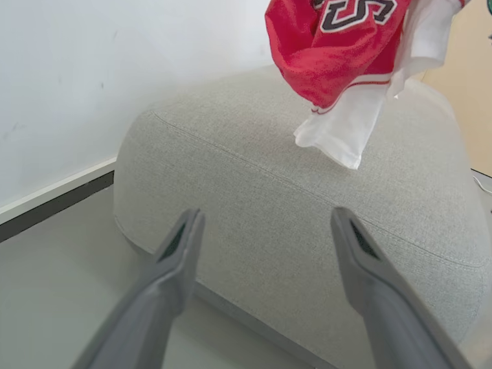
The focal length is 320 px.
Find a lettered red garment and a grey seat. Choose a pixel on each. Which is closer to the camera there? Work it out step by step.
Lettered red garment: pixel (336, 15), depth ≈ 25.6 cm
Grey seat: pixel (233, 158), depth ≈ 41.7 cm
Depths: 25.6 < 41.7
Answer: lettered red garment
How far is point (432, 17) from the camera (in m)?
0.261
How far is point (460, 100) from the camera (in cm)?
142.2
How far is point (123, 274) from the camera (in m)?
0.601
